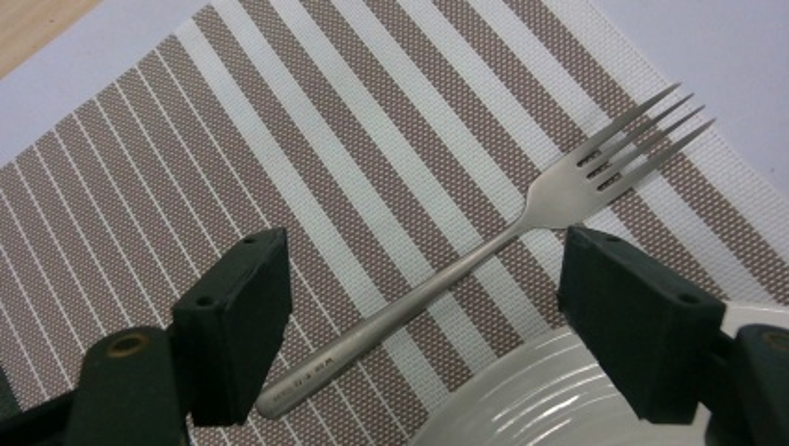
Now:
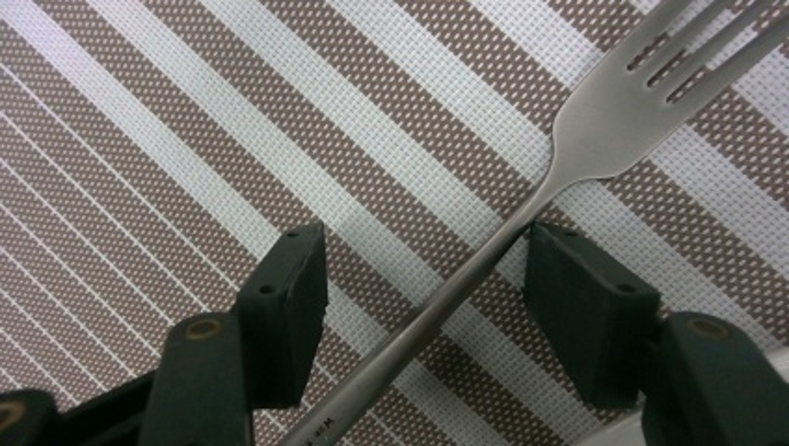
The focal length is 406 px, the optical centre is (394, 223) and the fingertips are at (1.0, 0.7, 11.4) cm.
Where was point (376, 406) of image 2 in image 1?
[363, 362]
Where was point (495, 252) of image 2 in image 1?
[474, 263]
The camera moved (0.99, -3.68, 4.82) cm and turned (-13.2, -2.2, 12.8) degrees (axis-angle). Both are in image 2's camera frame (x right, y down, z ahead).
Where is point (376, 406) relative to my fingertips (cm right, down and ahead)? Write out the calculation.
Match in image 1: (363, 362)
Lens distortion: small
Without the rotation = (363, 362) rotated by (13.2, 2.2, -12.8) degrees = (400, 266)
Disparity in y = 266 − 406 = -140 px
Pixels from centre = 266 − 223 = 43 px
Depth = (focal length × move down − pixels from centre × move ahead) / disparity = (406 × (-3.68) − 43 × 4.82) / (-140) = (-1494.08 − 207.26) / (-140) = -1701.34 / (-140) = 12.2 cm
Right of the camera = (x − centre x) × depth / focal length = (376 − 394) × 12.2 / 406 = -0.5 cm
Down from the camera = (y − centre y) × depth / focal length = (406 − 223) × 12.2 / 406 = 5.5 cm
From the fingertips = (right, down, depth) − fingertips = (-0.5, 5.5, 12.2) − (1.0, 0.7, 11.4) = (-1.5, 4.8, 0.8) cm
Would the fingertips close on that exact spot? no
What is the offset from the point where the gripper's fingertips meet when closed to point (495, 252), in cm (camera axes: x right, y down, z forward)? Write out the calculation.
Match in image 1: (474, 263)
Lens distortion: small
Without the rotation = (474, 263) rotated by (13.2, 2.2, -12.8) degrees = (488, 149)
Disparity in y = 149 − 252 = -103 px
Pixels from centre = 149 − 223 = -74 px
Depth = (focal length × move down − pixels from centre × move ahead) / disparity = (406 × (-3.68) − (-74) × 4.82) / (-103) = (-1494.08 − (-356.68)) / (-103) = -1137.4 / (-103) = 11.0 cm
Right of the camera = (x − centre x) × depth / focal length = (495 − 394) × 11.0 / 406 = 2.7 cm
Down from the camera = (y − centre y) × depth / focal length = (252 − 223) × 11.0 / 406 = 0.8 cm
From the fingertips = (right, down, depth) − fingertips = (2.7, 0.8, 11.0) − (1.0, 0.7, 11.4) = (1.7, 0.1, -0.4) cm
Would the fingertips close on that exact spot? yes
